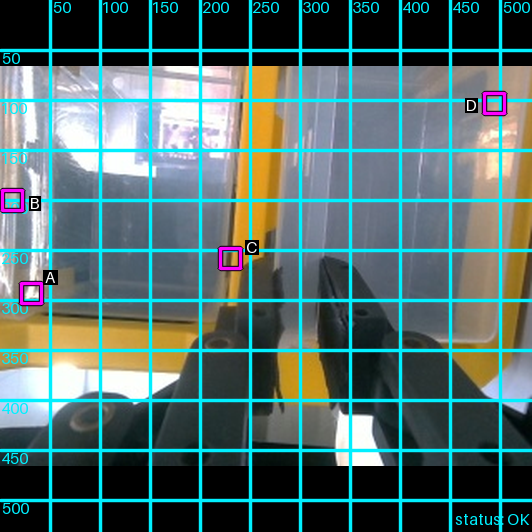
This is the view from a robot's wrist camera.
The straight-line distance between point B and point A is 0.033 m.
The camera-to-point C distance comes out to 0.121 m.
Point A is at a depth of 0.128 m.
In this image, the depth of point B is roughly 0.123 m.
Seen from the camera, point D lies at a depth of 0.118 m.
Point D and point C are 0.100 m apart.
